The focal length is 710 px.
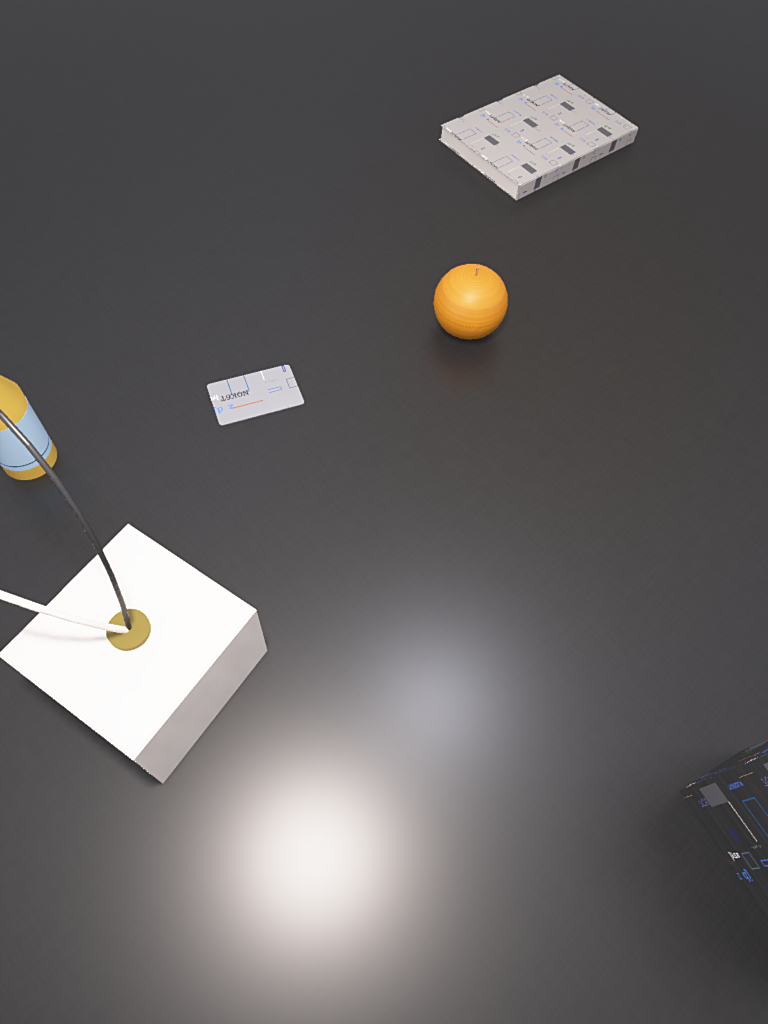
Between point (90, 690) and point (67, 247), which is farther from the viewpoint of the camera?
point (67, 247)

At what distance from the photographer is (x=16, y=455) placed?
0.617 m

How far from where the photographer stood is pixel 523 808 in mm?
529

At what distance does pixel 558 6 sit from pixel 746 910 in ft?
4.137

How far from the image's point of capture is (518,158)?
0.897 meters

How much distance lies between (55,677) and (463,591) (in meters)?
0.323

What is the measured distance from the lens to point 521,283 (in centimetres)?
81.2

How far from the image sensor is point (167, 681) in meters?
0.473

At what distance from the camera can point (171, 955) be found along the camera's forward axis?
0.472 metres

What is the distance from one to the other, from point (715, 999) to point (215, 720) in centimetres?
39.5

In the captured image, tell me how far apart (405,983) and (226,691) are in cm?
23.2

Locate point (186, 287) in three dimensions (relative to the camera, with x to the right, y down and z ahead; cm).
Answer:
(-21.7, -24.7, 78.2)

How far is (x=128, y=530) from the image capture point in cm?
52.8

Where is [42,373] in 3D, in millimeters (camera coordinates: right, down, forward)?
(-342, -139, 712)

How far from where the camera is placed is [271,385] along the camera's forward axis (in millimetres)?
718

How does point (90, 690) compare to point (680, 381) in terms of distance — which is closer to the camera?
point (90, 690)

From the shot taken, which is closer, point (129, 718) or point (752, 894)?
point (129, 718)

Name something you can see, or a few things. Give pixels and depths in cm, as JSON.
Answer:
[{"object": "card", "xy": [254, 394], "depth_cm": 71.1}]
